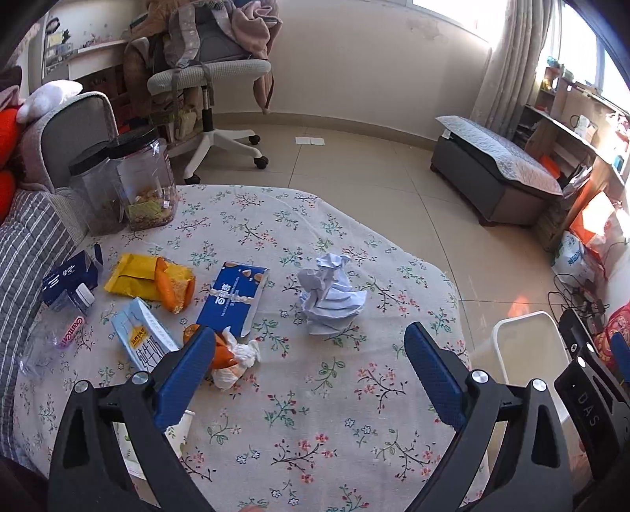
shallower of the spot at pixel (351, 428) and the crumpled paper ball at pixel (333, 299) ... spot at pixel (351, 428)
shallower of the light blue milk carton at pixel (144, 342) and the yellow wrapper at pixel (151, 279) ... light blue milk carton
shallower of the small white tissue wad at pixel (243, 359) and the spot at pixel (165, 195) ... small white tissue wad at pixel (243, 359)
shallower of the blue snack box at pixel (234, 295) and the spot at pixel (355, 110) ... blue snack box at pixel (234, 295)
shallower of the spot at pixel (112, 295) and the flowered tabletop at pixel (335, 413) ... flowered tabletop at pixel (335, 413)
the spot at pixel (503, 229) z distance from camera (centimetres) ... 95
